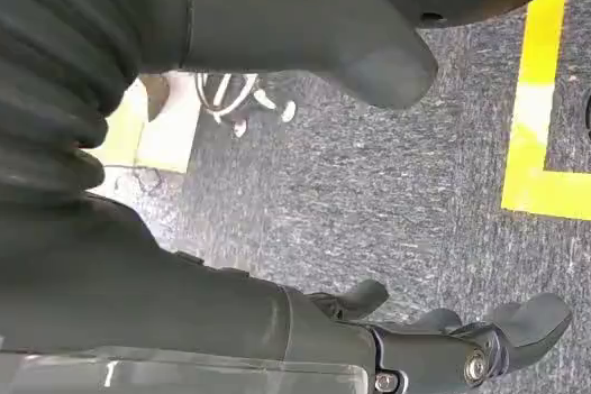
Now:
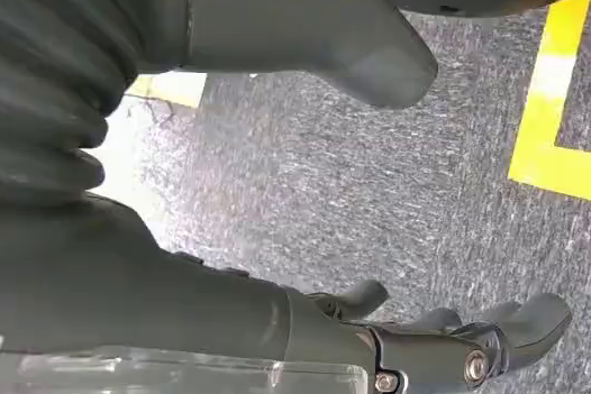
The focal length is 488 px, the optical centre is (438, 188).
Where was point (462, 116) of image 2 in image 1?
[450, 152]
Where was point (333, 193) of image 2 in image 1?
[327, 242]
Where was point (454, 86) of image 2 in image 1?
[439, 124]
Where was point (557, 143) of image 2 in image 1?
[546, 167]
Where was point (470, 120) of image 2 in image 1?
[458, 155]
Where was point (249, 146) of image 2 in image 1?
[240, 205]
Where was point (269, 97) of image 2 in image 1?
[256, 154]
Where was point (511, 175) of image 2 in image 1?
[504, 205]
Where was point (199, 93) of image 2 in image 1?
[186, 158]
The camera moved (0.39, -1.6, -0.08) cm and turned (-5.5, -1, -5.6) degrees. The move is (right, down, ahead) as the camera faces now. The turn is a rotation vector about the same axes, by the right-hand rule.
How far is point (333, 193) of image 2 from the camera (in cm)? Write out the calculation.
Match in image 1: (327, 242)
Lens distortion: small
Corrected for the turn = (327, 242) rotated by (5.5, 1, 5.6) degrees = (334, 184)
Shift in y = 184 - 193 = -9 px, too small to triangulate
Depth by eye ≈ 98.7 cm
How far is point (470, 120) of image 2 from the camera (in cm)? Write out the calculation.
Match in image 1: (458, 155)
Lens distortion: small
Corrected for the turn = (458, 155) rotated by (5.5, 1, 5.6) degrees = (472, 110)
Shift in y = 110 - 120 = -10 px
Pixels from centre = 110 - 188 = -78 px
Depth = (focal length × move down - pixels from centre × move ahead) / shift = (488 × (-1.6) - (-78) × (-0.08)) / (-10) = (-780.8 - 6.24) / (-10) = -787.04 / (-10) = 78.7 cm
